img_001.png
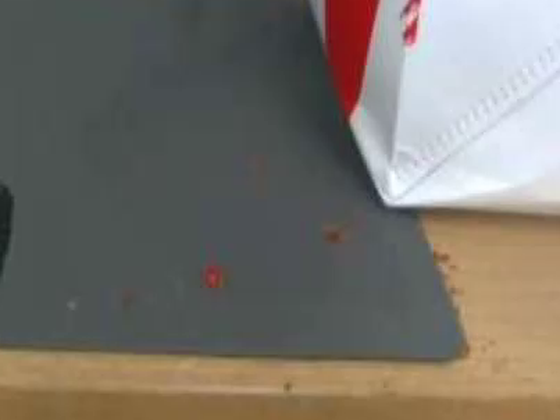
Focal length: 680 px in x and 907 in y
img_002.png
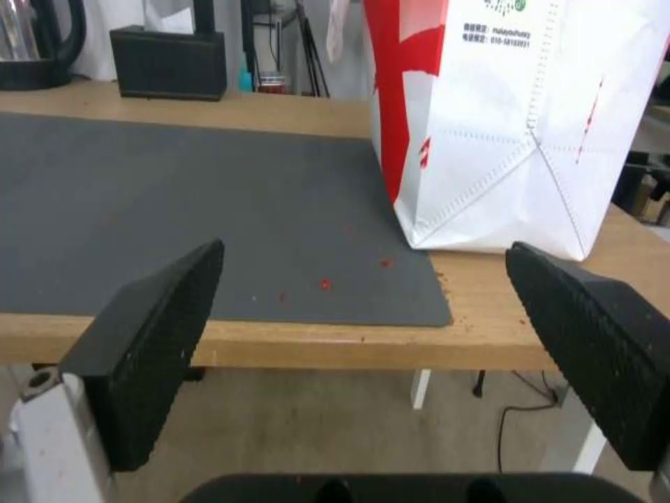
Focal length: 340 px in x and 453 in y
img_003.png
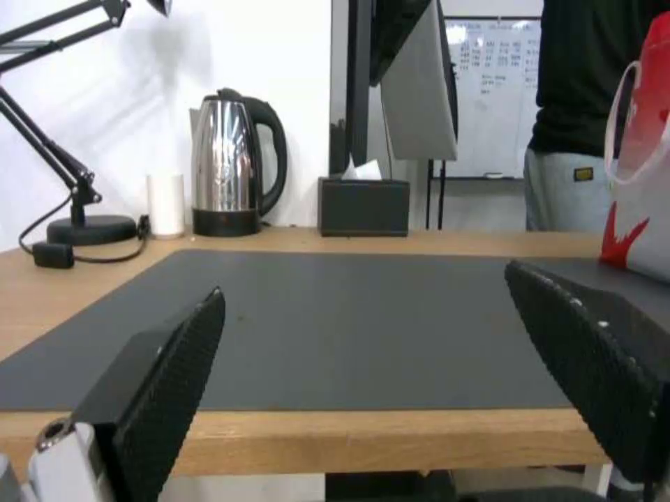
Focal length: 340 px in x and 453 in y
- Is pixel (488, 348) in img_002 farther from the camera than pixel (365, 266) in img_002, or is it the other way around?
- pixel (365, 266) in img_002
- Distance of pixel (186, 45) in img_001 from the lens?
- 497 millimeters
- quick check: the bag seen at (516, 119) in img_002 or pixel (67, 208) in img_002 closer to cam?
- the bag seen at (516, 119) in img_002
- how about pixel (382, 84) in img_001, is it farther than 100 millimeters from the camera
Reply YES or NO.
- YES
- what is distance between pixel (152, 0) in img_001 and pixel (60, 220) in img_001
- 281 millimeters
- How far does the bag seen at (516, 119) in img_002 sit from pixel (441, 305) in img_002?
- 141 millimeters
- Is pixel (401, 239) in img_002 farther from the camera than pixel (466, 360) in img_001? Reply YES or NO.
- YES
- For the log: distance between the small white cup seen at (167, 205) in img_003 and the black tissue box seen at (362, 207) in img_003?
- 400 millimeters
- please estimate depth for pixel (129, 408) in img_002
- 69 millimeters
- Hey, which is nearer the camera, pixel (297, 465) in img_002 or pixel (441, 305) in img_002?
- pixel (441, 305) in img_002
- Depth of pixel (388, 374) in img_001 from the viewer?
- 265 millimeters
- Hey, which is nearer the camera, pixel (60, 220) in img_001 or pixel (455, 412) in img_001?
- pixel (455, 412) in img_001
